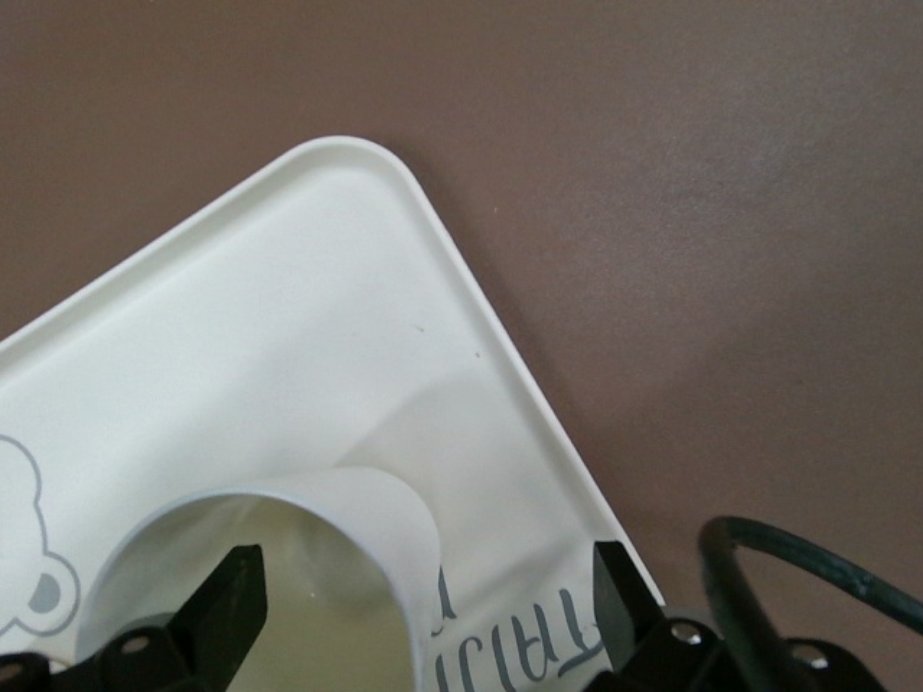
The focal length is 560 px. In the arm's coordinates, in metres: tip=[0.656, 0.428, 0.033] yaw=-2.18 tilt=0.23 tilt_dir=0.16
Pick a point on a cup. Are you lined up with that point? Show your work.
Cup: pixel (354, 601)
Where the gripper would land: (428, 551)
Error right in the image ≈ -0.032 m
Error up in the image ≈ -0.026 m
Image right, in the arm's axes = (cos(yaw), sin(yaw)) = (cos(-2.18), sin(-2.18)) = (-0.572, -0.820)
Image up, in the arm's axes = (-sin(yaw), cos(yaw)) = (0.820, -0.572)
Move = error right × image right + error up × image up = -0.032 × (-0.572, -0.820) + (-0.026) × (0.820, -0.572) = (-0.003, 0.041) m
Goal = tip + move = (0.656, 0.428) + (-0.003, 0.041) = (0.653, 0.469) m
Length of the move = √((-0.003)² + 0.041²) = 0.041 m
Lined up (within 0.02 m)? 0.041 ≥ 0.02, so no
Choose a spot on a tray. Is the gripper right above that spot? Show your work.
Tray: pixel (309, 325)
Where the gripper would land: (428, 551)
Error right in the image ≈ -0.050 m
Error up in the image ≈ 0.071 m
Image right, in the arm's axes = (cos(yaw), sin(yaw)) = (cos(-2.18), sin(-2.18)) = (-0.572, -0.820)
Image up, in the arm's axes = (-sin(yaw), cos(yaw)) = (0.820, -0.572)
Move = error right × image right + error up × image up = -0.050 × (-0.572, -0.820) + 0.071 × (0.820, -0.572) = (0.087, 0.000) m
Goal = tip + move = (0.656, 0.428) + (0.087, 0.000) = (0.743, 0.428) m
Length of the move = √(0.087² + 0.000²) = 0.087 m
Lined up (within 0.02 m)? 0.087 ≥ 0.02, so no
